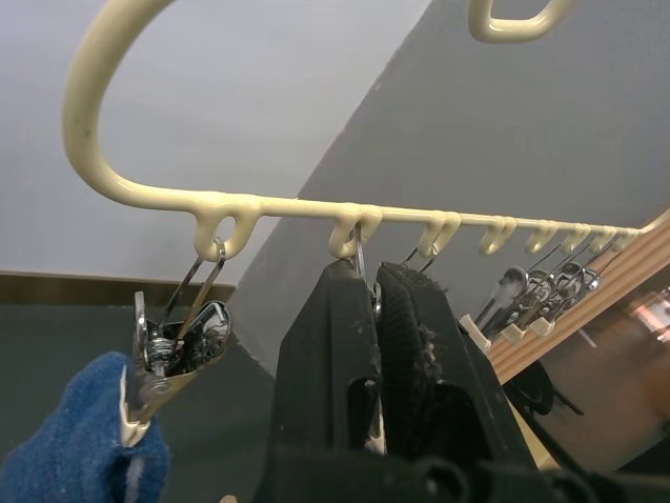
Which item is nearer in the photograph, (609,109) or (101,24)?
(101,24)

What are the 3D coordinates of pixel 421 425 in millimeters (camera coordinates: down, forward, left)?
(28, 66, -14)

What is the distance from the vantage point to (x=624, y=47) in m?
0.525

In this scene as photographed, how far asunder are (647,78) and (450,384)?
636 mm

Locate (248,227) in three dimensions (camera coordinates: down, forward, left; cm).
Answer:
(-0.6, 10.3, 2.1)

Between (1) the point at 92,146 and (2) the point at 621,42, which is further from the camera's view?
(2) the point at 621,42

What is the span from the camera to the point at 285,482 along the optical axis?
0.158ft

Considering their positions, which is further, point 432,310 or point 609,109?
point 609,109

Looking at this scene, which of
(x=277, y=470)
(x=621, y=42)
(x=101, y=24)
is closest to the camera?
(x=277, y=470)

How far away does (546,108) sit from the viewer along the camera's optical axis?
24.33 inches

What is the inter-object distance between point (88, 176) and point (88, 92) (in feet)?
0.066

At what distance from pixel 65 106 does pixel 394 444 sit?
9.0 cm

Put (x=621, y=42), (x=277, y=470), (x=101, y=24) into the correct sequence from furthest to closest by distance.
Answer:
(x=621, y=42) > (x=101, y=24) > (x=277, y=470)

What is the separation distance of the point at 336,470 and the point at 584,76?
0.686 meters

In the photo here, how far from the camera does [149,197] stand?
0.300 feet

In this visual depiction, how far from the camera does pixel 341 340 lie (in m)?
0.068

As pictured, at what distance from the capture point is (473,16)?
0.119 meters

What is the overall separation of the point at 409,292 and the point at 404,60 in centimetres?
84.4

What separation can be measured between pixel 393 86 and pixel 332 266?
0.829 metres

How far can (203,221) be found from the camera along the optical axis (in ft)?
0.317

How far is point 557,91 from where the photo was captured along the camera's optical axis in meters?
0.605

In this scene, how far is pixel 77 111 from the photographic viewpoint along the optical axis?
0.076 meters

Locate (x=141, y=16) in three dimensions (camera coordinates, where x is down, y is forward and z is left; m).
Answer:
(-0.042, 0.073, 0.035)
